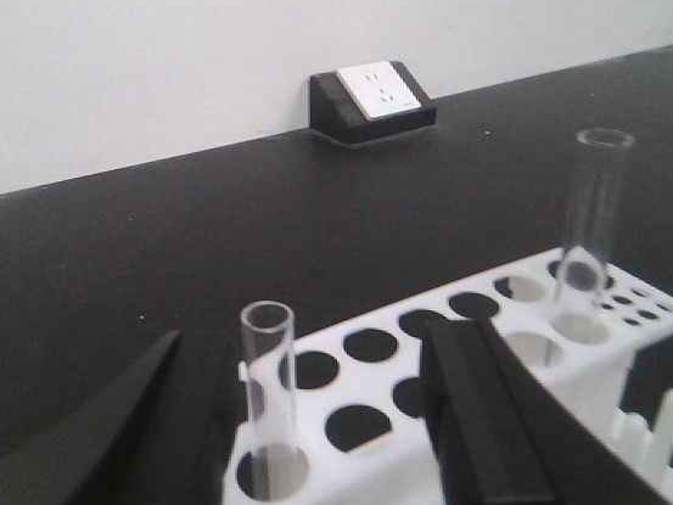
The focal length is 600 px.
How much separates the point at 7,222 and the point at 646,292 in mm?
509

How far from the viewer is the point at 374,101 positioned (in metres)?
0.737

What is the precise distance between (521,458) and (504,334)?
18.4 cm

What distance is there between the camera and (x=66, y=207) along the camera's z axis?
0.566m

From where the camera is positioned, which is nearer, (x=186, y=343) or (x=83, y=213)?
(x=186, y=343)

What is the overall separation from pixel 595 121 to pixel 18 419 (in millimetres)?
747

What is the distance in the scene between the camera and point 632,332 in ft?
0.859

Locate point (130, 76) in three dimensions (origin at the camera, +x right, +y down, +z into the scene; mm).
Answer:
(-214, -184, 616)

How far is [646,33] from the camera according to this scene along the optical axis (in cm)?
117.1

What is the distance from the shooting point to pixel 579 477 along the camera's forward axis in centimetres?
7.4

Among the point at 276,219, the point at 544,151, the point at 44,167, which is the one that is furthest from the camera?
the point at 544,151

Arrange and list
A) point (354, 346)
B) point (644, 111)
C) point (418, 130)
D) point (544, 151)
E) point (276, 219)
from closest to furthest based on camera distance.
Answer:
point (354, 346)
point (276, 219)
point (544, 151)
point (418, 130)
point (644, 111)

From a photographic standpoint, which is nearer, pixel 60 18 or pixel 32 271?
pixel 32 271

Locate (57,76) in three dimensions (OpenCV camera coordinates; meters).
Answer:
(-0.271, -0.172, 0.575)

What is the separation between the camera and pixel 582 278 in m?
0.247

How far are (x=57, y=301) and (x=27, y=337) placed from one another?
0.136 ft

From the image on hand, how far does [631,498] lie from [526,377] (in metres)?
0.027

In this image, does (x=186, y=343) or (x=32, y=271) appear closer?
(x=186, y=343)

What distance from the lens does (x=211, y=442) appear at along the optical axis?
8.9 centimetres

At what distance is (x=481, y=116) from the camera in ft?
2.692

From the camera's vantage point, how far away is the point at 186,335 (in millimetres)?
112

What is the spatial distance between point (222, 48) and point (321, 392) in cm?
53.3

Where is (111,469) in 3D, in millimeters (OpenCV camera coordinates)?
(-28, 27, 76)
